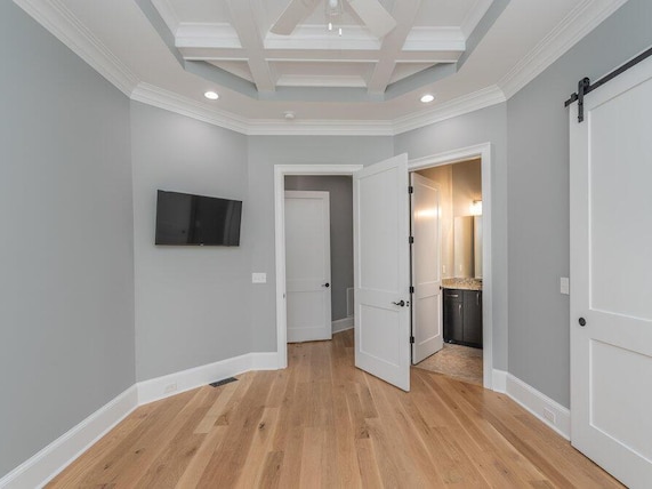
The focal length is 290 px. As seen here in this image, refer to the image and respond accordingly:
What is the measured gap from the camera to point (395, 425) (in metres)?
2.27

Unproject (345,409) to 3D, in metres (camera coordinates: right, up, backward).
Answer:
(0.18, -1.43, -2.53)

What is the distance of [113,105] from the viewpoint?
2.51 metres

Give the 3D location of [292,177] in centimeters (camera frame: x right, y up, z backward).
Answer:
(-52, 108, -478)

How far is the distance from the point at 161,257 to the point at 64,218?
89cm

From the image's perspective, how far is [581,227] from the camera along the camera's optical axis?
6.02ft

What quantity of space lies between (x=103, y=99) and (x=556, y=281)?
3.76 metres

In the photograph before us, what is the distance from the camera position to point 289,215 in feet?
14.7

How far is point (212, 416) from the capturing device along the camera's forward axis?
8.24 feet

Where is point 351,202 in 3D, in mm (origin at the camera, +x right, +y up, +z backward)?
(454, 720, -5065)

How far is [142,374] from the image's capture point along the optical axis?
274 cm

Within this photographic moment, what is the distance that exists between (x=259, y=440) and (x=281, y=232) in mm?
2051

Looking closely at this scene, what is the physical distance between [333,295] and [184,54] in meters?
3.75

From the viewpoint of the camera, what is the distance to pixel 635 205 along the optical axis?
5.00ft

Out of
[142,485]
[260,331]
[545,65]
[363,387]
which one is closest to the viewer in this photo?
[142,485]

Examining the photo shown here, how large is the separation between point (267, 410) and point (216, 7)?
3160 mm

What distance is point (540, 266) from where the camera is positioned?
2.27m

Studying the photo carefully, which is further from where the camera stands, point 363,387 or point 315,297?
point 315,297

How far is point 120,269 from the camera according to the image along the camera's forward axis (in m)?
2.54

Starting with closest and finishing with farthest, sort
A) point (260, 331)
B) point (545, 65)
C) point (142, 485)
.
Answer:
1. point (142, 485)
2. point (545, 65)
3. point (260, 331)

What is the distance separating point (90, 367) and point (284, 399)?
1.52 metres

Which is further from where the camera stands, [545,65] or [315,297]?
[315,297]

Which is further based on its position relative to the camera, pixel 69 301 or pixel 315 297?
pixel 315 297
